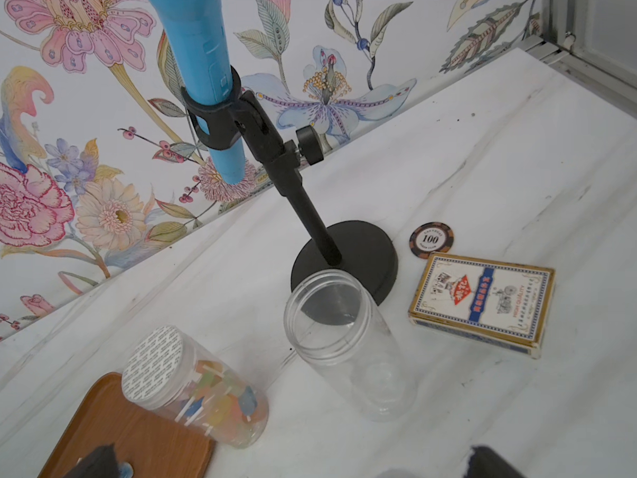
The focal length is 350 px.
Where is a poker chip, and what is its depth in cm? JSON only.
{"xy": [432, 239], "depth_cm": 33.5}
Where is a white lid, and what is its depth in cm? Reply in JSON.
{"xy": [150, 368], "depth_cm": 24.5}
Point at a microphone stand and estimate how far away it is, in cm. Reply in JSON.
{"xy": [351, 245], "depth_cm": 35.8}
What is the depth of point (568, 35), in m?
0.427
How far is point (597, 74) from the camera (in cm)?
38.3
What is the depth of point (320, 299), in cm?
21.2
